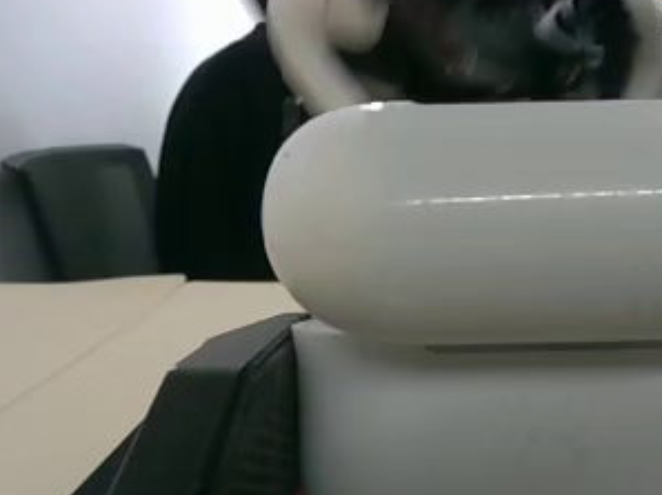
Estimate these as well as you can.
If you measured straight from the spot at <600, 76> to the spot at <169, 407> with a ruler, what would you get? A rough figure will do.
14 cm
Work out how far the spot at <254, 447> is from the spot at <165, 398>. A rough figure will do.
1 cm
Can you tell how far the spot at <169, 407> is from the camera? A rough figure will do.
8 cm
What distance separates the spot at <165, 398> from the camera? A rough figure will do.
8 cm
I'd like the distance from the camera to the spot at <600, 76>. A rough figure will do.
19 cm
What distance is the spot at <389, 23> from the camera at? A rough figure will do.
17 cm
Estimate the distance between the camera and the spot at <254, 447>. A rough figure will do.
8 cm
